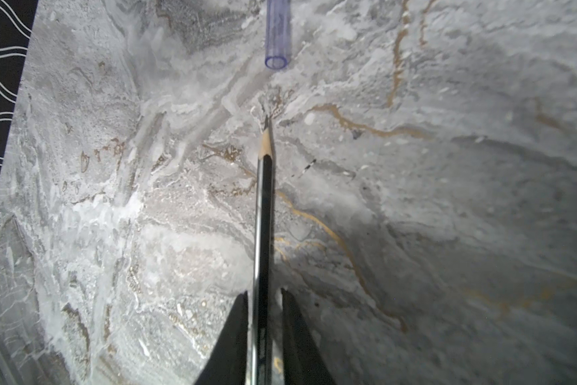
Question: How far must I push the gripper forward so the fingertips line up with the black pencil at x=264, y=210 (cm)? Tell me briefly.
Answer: Close to 2.3 cm.

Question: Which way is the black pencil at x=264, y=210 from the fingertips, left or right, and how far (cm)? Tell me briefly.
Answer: 0.3 cm to the left or so.

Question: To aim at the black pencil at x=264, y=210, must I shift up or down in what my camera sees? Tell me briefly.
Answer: Go up.

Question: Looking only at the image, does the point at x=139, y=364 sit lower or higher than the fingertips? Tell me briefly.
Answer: In the image, the point at x=139, y=364 appears lower than the fingertips.

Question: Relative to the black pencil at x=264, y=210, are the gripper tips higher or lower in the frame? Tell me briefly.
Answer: In the frame, the gripper tips appear lower than the black pencil at x=264, y=210.

